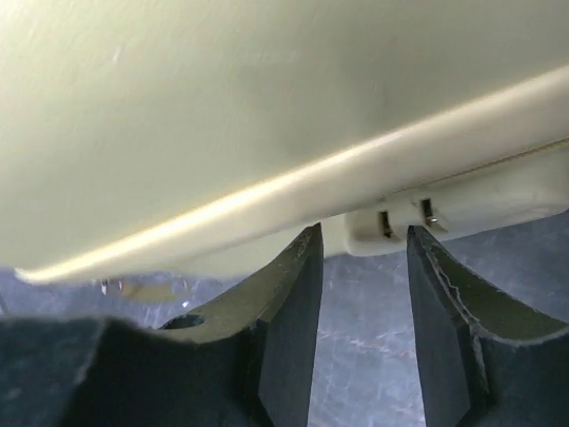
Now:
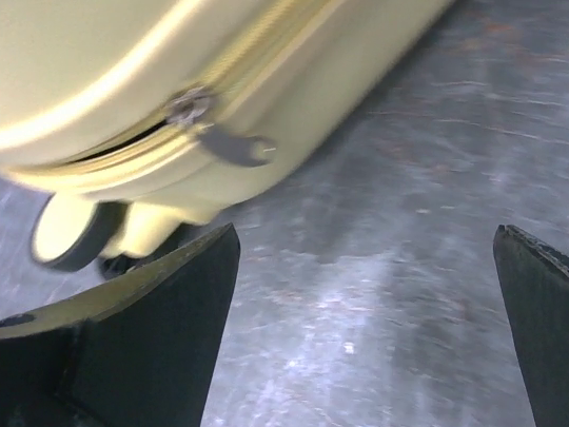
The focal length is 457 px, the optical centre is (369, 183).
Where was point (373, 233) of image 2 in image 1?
out of view
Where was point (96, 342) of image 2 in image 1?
on the gripper
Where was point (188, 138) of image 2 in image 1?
moved
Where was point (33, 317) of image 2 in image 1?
on the gripper
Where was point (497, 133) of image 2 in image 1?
out of view
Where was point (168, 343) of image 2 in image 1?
on the gripper
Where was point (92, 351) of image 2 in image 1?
on the gripper
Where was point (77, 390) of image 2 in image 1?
on the gripper
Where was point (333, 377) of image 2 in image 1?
out of view
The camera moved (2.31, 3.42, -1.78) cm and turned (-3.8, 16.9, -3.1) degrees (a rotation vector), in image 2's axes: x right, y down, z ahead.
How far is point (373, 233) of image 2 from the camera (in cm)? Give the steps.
In image 1: out of view, so can't triangulate
Depth by eye ≈ 23.1 cm
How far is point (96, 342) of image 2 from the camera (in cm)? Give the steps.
In image 1: it moves with the camera, so can't triangulate
Depth by eye ≈ 7.3 cm
